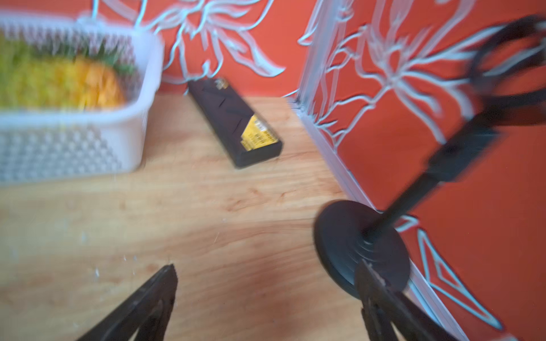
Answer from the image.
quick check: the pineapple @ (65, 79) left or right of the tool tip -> left
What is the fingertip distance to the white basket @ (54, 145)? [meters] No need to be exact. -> 0.27
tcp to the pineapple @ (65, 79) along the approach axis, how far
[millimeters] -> 176
